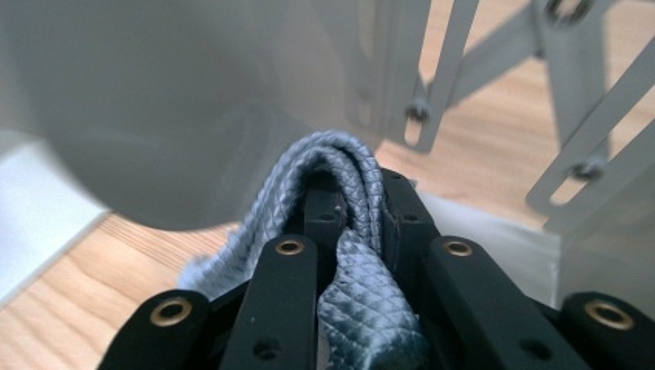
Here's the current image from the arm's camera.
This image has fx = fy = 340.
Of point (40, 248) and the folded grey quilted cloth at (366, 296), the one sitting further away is point (40, 248).
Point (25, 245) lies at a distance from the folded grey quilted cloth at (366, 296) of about 18.2 centimeters.
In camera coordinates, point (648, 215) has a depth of 15.2 centimeters.
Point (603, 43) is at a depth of 9.1 centimeters.
